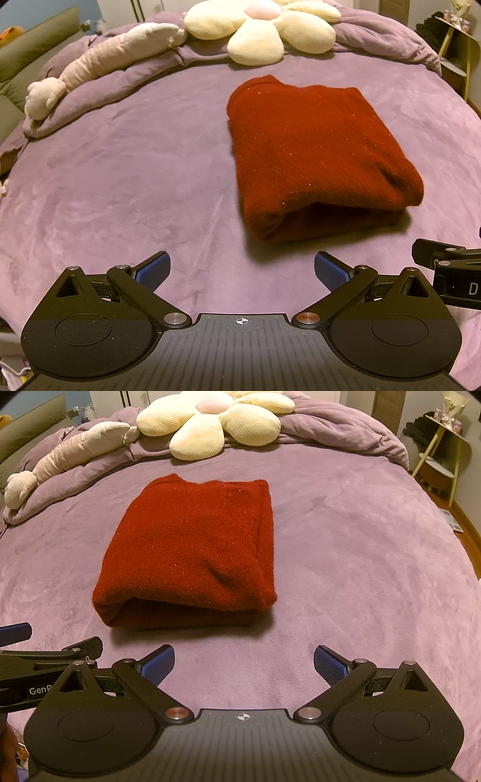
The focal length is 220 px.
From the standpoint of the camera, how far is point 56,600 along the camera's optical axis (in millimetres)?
312

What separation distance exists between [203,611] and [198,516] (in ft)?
0.380

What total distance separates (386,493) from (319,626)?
415mm

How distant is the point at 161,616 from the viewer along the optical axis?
0.251 metres

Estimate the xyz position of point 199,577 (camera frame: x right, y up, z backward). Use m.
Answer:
(-0.043, 0.018, -0.224)

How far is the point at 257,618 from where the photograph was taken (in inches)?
10.62

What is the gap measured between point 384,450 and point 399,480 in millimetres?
164

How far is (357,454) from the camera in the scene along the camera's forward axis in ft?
1.792

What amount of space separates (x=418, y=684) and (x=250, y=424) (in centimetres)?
68.2

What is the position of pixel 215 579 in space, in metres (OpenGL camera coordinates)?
(-0.028, 0.016, -0.226)

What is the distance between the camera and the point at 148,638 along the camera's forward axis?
264 mm

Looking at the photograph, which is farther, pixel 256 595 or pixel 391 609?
pixel 391 609

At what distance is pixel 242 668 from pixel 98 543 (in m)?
0.386

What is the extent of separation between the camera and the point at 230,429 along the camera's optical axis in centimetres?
54.3

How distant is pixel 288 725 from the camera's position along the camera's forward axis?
5.2cm

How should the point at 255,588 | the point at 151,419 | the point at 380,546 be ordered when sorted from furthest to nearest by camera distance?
1. the point at 151,419
2. the point at 380,546
3. the point at 255,588

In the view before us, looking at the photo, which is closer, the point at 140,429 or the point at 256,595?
the point at 256,595

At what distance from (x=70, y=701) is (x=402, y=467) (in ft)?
3.009

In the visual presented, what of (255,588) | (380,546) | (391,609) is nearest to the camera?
(255,588)

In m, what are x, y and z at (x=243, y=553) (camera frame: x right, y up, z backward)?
(0.000, 0.043, -0.231)

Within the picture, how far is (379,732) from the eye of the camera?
42mm

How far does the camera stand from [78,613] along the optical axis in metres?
0.294

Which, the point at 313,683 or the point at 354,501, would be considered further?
the point at 354,501
